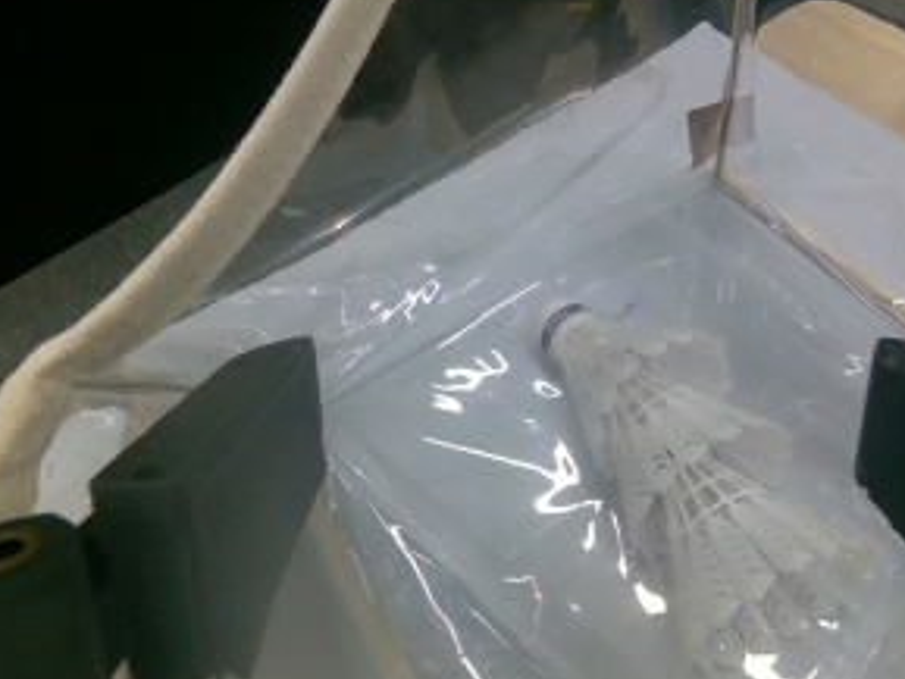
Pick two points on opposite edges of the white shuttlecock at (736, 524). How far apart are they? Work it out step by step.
Real span ≈ 12.4 cm
Endpoints: (632, 326), (794, 634)
Apparent span = sqrt((794 - 632)^2 + (634 - 326)^2) = 348 px
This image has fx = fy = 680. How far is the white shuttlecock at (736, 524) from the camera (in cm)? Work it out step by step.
Distance = focal length * real span / apparent span = 680 * 12.4 / 348 = 24.2 cm
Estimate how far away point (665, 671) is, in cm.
22.1
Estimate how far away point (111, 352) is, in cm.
9.4
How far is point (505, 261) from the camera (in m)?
0.32
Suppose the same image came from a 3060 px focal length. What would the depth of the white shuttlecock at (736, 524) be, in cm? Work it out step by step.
Distance = focal length * real span / apparent span = 3060 * 12.4 / 348 = 109.0 cm
